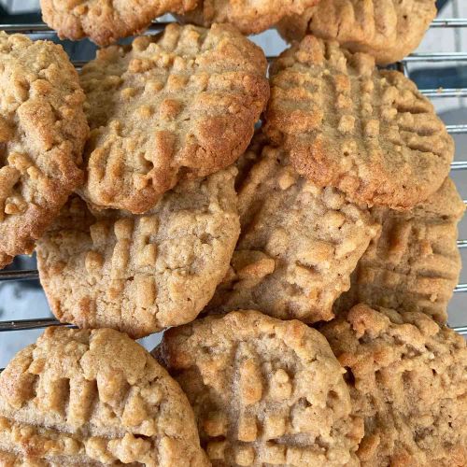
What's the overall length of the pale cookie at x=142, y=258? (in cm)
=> About 6.6 centimeters.
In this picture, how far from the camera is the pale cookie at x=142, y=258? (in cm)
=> About 27.1 centimeters.
